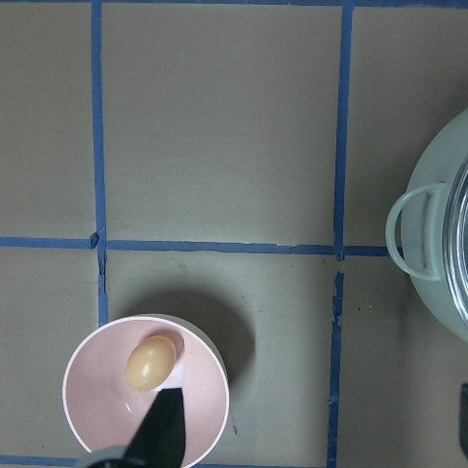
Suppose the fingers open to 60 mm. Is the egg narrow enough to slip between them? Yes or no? Yes.
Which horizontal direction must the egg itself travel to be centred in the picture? Right.
